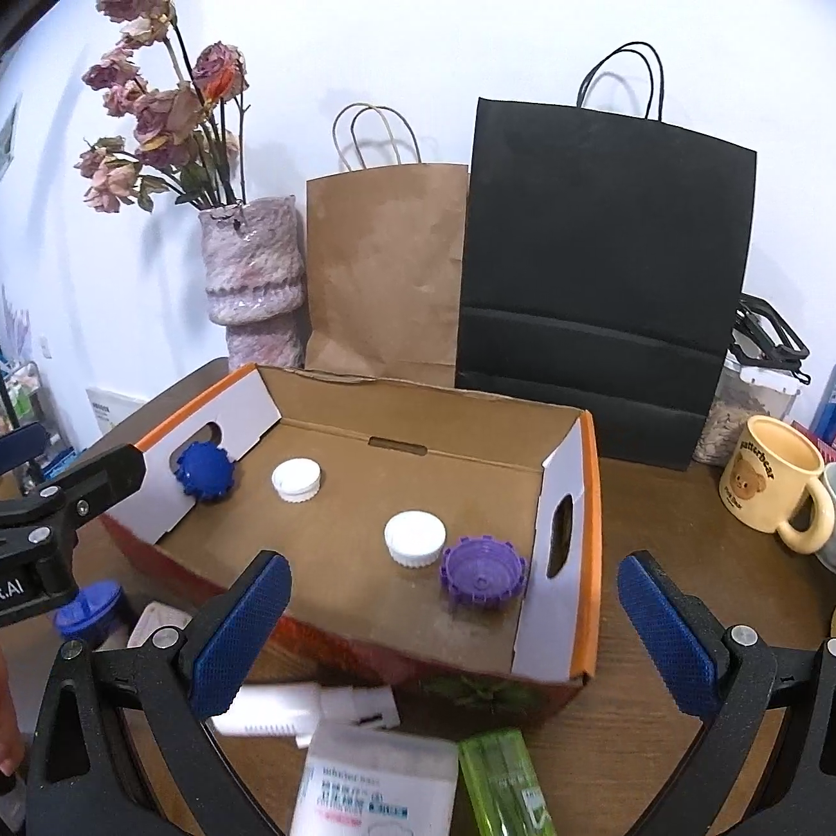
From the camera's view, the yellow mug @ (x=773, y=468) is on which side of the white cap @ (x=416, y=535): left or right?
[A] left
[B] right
B
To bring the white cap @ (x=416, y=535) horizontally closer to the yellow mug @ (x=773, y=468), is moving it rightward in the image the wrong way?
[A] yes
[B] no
B
